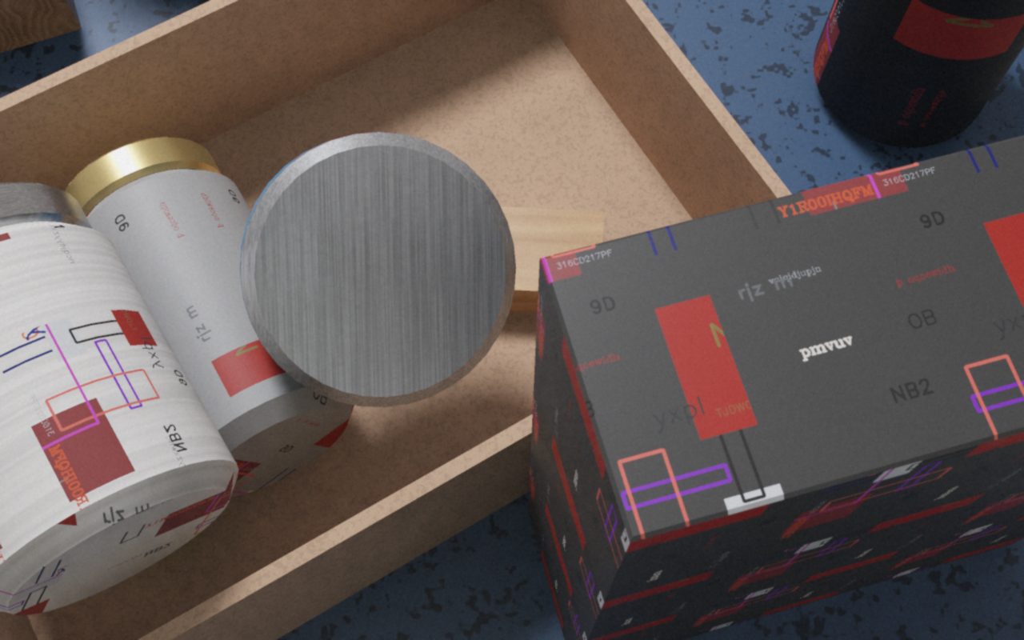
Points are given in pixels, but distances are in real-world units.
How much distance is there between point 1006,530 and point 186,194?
294 millimetres

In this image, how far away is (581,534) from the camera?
286 millimetres

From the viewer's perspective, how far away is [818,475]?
218 millimetres

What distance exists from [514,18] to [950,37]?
18.4 centimetres

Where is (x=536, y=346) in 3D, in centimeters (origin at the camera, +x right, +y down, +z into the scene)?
(0.6, 0.6, 27.9)

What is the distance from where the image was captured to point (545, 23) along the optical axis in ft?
1.696

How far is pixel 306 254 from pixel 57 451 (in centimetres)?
9.0

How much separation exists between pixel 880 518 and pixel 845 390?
6.4 centimetres

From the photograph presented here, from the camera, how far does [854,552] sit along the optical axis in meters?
0.323

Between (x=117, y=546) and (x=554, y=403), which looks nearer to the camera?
(x=554, y=403)

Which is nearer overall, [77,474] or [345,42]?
[77,474]

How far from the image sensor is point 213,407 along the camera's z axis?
1.257 ft

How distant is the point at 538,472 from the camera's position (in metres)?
0.354

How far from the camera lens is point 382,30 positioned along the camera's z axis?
497 mm

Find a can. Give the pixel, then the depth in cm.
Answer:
(378, 269), 36.3 cm

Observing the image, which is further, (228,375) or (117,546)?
(228,375)

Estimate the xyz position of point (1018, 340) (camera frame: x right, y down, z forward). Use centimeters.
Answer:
(9.7, 0.4, 22.8)

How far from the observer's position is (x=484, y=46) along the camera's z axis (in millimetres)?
513
